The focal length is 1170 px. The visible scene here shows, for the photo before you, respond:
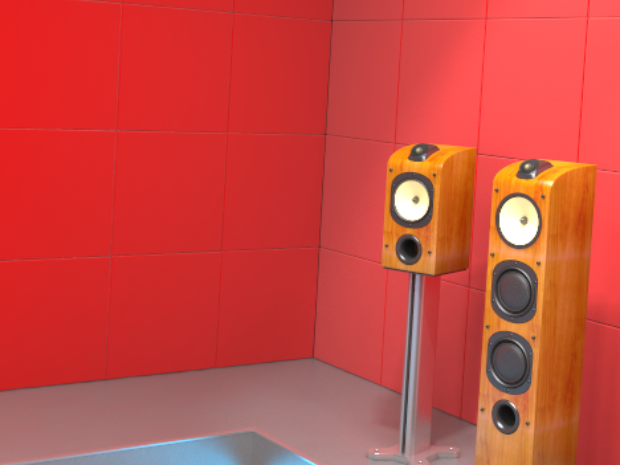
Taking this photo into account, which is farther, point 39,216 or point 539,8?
point 39,216

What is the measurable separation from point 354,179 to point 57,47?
4.48 feet

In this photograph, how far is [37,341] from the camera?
180 inches

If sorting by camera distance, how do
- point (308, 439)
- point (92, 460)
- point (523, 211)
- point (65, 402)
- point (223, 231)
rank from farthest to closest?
point (223, 231), point (65, 402), point (308, 439), point (92, 460), point (523, 211)

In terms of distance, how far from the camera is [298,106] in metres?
5.07

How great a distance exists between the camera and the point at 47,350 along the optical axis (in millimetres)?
4590

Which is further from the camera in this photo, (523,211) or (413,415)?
(413,415)

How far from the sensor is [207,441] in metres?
4.11

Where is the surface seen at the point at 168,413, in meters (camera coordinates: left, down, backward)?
(0.51, 0.66, -4.34)

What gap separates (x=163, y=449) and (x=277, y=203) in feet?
4.63

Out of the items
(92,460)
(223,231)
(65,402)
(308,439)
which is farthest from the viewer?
(223,231)

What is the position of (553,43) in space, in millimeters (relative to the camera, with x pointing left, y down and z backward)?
(-836, -651, -4003)

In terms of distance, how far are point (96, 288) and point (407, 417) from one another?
1.43 m

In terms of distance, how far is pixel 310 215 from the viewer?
518cm

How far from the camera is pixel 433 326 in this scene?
3.96 meters

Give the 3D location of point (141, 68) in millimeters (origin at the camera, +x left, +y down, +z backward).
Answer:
(671, -653, -4633)

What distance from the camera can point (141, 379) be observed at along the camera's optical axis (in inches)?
188

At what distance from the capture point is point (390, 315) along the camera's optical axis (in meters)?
4.82

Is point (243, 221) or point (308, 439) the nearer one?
point (308, 439)

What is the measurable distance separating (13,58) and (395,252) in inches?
64.1

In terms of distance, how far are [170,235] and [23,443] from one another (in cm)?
118

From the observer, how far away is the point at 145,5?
4602 mm

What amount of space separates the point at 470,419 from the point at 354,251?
942 millimetres
